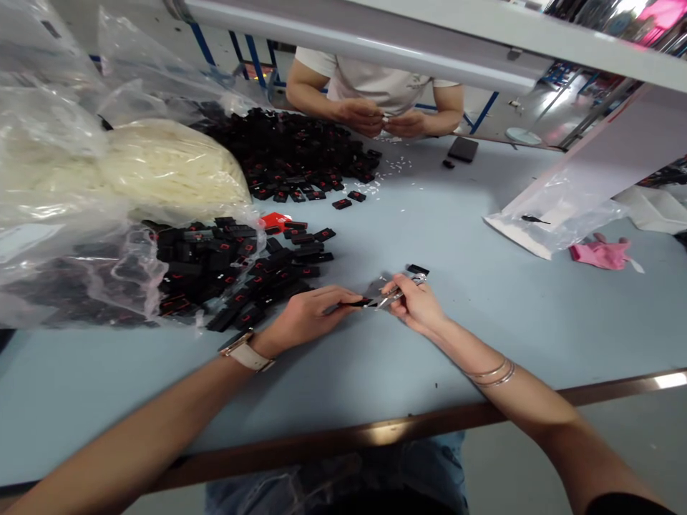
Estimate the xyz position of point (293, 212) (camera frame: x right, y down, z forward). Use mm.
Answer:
(-92, -118, 482)

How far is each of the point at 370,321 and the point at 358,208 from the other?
30.2 centimetres

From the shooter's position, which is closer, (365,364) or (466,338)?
(466,338)

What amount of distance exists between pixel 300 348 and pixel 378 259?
215 mm

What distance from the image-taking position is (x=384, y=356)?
317 mm

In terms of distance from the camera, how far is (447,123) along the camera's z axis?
0.644 metres

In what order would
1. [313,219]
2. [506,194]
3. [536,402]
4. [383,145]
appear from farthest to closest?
[383,145]
[506,194]
[313,219]
[536,402]

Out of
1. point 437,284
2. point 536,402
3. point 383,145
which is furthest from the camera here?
point 383,145

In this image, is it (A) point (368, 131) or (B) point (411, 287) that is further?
(A) point (368, 131)

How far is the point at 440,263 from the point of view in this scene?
409 mm

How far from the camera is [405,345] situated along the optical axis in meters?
0.321

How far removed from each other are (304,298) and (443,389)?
9.75 inches

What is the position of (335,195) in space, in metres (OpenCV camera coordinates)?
(-0.014, -0.179, 0.508)

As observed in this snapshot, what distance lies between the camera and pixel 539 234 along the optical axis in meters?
0.420

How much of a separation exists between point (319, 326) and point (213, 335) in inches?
5.39

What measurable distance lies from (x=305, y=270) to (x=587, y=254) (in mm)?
627

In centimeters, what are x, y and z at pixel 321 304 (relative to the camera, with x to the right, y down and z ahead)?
(-2.2, 7.2, 28.1)

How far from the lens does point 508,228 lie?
45.2 centimetres

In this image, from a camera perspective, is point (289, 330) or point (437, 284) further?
point (437, 284)

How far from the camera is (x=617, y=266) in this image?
39.8 centimetres

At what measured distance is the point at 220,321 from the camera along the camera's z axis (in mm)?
345

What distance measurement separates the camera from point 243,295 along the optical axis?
366mm

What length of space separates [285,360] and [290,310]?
3.64 inches
